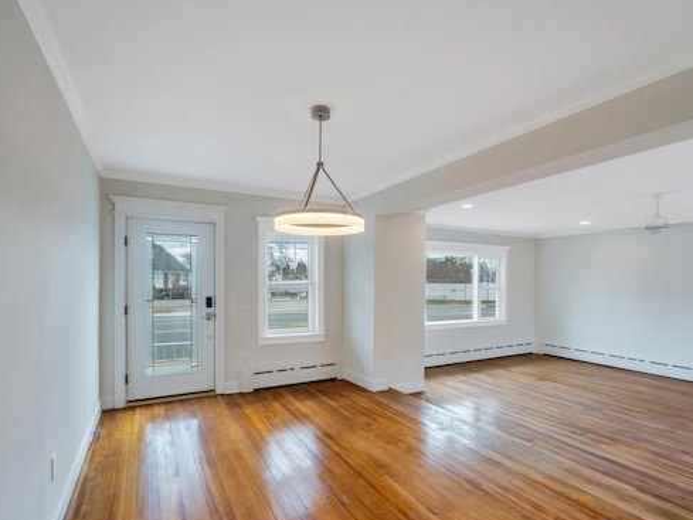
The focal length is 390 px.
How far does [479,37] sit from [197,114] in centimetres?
191

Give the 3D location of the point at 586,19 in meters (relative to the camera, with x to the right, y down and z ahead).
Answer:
(1.07, -1.07, 1.77)

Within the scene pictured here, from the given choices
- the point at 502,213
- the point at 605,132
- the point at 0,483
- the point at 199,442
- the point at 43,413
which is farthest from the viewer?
the point at 502,213

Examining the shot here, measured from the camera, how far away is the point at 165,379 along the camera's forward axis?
14.6 ft

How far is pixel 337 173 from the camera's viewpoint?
13.8ft

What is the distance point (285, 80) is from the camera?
91.8 inches

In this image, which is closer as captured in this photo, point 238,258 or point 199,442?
point 199,442

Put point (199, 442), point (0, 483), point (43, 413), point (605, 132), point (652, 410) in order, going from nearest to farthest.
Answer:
1. point (0, 483)
2. point (43, 413)
3. point (605, 132)
4. point (199, 442)
5. point (652, 410)

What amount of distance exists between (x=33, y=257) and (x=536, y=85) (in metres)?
2.81

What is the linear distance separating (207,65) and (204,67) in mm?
27

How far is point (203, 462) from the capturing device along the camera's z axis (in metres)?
2.95

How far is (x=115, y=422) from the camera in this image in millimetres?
3760

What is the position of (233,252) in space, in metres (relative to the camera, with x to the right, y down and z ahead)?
(-1.39, -0.08, 4.83)

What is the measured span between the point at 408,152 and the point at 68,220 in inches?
105

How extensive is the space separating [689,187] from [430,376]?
4.04m

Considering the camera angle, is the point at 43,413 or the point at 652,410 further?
the point at 652,410

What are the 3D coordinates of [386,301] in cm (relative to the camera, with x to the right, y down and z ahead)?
(50, 53, 489)

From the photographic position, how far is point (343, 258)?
5.48m

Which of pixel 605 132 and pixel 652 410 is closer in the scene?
pixel 605 132

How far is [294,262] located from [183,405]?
2170 mm

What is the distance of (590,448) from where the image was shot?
10.9ft

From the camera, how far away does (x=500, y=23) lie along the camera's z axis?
5.93ft

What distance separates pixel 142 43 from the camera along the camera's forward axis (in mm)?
2008
